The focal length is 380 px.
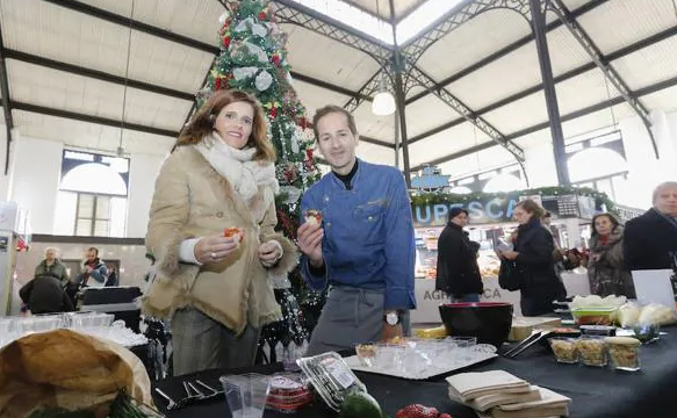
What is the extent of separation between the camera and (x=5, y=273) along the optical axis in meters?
7.20

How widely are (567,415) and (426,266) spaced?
763cm

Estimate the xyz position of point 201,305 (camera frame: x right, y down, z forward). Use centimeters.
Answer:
(-48, 34, 133)

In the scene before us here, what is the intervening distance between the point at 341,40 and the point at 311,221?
1019 cm

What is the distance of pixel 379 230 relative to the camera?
5.21ft

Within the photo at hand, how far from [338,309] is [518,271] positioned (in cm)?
256

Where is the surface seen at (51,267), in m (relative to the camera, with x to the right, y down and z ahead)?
(-4.85, 0.99, 6.44)

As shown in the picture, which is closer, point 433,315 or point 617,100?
point 433,315

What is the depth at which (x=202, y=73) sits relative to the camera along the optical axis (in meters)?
10.8

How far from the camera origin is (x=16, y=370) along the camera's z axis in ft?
1.57

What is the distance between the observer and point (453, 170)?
17478 millimetres

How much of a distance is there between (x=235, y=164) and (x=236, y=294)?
1.66 ft

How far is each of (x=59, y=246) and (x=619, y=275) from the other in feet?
43.4

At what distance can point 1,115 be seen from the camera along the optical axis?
36.7 ft

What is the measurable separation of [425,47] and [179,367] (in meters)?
10.9

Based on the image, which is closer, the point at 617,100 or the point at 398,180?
the point at 398,180

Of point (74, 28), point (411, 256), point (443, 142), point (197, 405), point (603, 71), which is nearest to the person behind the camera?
point (197, 405)

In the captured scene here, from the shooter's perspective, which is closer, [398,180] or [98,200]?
[398,180]

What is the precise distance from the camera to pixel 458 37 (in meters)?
11.0

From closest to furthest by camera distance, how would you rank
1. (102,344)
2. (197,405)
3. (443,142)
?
(102,344) → (197,405) → (443,142)

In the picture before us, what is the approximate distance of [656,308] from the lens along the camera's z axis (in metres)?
1.40

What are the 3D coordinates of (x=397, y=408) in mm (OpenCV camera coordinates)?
(104, 350, 666)

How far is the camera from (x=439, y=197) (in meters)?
7.86
